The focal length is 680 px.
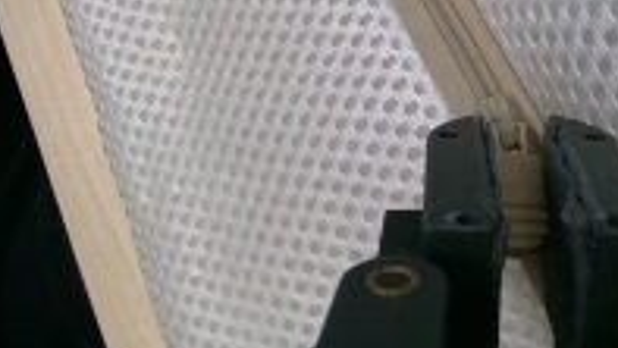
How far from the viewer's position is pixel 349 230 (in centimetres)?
13.7

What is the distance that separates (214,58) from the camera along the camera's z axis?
16.4 centimetres

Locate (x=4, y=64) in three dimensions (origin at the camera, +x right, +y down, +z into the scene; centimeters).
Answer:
(-15.5, -5.8, 38.9)

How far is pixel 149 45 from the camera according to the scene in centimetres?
17.3

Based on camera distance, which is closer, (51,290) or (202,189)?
(202,189)

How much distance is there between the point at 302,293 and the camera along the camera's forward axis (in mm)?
146

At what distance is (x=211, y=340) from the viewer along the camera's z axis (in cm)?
16.2

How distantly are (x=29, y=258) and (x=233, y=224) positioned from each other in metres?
0.219

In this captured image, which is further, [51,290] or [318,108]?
[51,290]

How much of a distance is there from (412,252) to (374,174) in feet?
0.174

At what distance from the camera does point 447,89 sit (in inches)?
4.89

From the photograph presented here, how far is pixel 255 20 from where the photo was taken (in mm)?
157

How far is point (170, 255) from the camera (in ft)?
0.561

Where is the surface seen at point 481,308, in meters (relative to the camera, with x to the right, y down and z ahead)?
(0.019, 0.015, 0.076)

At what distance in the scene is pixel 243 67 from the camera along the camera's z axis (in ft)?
0.519

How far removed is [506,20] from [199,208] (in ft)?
0.270

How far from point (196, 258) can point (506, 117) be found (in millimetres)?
83

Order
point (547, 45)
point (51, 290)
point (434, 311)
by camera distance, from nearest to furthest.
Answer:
point (434, 311), point (547, 45), point (51, 290)

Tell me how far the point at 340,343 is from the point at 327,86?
0.282 feet

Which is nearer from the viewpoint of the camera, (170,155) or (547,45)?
(547,45)

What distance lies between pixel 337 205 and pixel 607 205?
71 millimetres

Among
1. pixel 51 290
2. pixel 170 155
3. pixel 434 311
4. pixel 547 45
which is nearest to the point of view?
pixel 434 311

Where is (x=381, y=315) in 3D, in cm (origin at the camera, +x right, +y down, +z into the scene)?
(0.7, 1.3, 6.6)
